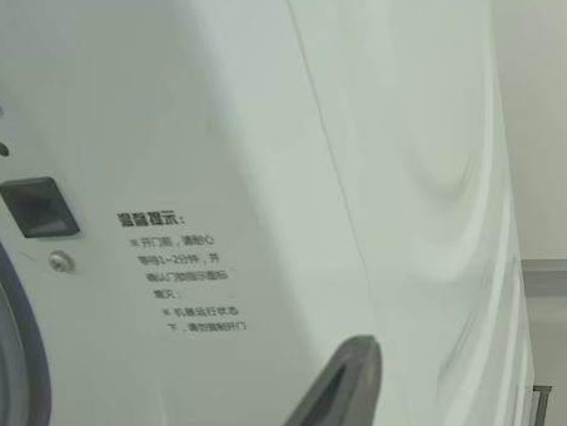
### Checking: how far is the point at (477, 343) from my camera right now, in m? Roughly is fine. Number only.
0.44

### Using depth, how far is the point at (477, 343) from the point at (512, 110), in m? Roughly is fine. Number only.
0.43

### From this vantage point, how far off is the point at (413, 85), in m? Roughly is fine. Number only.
0.35

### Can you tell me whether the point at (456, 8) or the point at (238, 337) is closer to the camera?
point at (238, 337)

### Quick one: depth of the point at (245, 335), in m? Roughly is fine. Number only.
0.22

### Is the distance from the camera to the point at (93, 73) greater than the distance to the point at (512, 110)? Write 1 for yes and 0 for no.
0

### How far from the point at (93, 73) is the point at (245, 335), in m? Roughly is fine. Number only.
0.09

